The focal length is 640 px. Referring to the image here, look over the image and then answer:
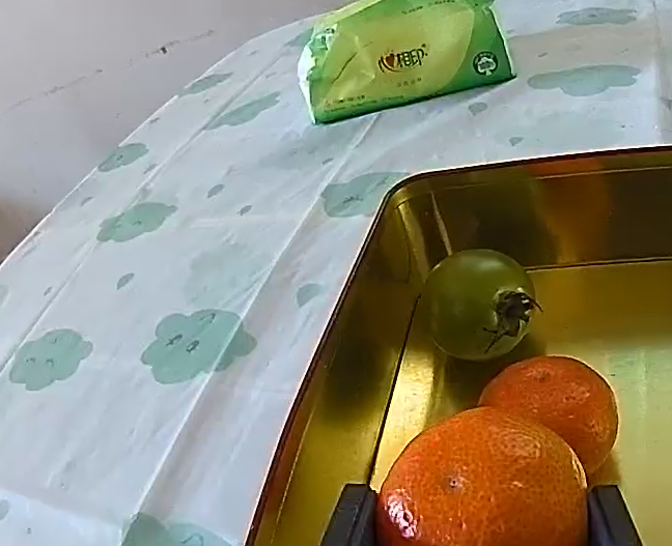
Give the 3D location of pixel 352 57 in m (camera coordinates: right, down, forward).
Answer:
(0.006, -0.138, 0.395)

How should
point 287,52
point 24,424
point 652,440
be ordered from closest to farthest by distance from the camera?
1. point 652,440
2. point 24,424
3. point 287,52

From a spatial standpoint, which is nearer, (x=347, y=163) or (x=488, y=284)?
(x=488, y=284)

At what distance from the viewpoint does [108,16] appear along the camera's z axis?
1.11 metres

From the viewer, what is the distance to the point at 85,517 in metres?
0.22

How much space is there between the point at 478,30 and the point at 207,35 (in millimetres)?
793

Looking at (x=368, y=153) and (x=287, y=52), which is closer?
(x=368, y=153)

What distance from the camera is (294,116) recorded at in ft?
1.50

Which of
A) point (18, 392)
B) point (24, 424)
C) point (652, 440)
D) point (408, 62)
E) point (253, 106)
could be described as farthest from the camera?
point (253, 106)

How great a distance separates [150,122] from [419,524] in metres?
0.56

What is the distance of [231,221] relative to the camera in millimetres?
358

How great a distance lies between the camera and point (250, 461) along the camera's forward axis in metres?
0.21

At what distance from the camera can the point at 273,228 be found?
0.33 metres

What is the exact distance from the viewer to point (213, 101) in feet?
1.87

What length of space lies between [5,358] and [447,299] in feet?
0.92

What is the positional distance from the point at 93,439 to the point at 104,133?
1.19m

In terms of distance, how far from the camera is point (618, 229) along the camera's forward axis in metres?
0.21

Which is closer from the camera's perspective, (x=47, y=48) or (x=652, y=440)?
(x=652, y=440)

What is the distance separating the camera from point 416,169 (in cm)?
33.3

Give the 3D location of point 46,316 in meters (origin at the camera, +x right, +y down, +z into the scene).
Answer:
(-0.179, 0.022, 0.363)

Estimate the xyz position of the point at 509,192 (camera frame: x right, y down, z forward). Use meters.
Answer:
(0.059, -0.029, 0.214)

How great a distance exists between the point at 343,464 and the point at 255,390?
0.08 m
